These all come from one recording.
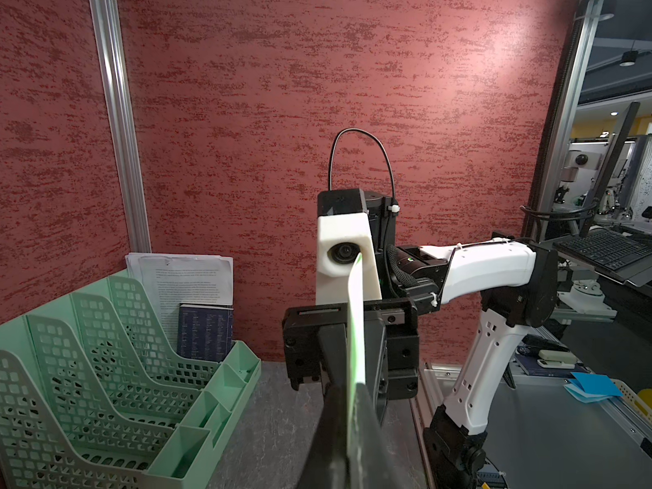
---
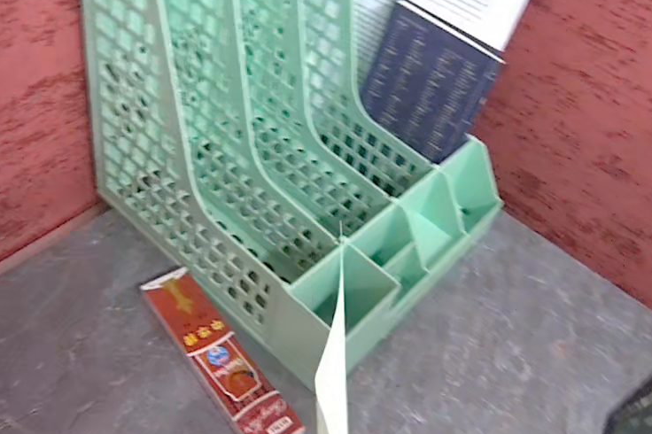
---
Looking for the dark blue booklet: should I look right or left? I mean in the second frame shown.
right

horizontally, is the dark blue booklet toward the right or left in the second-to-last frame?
left

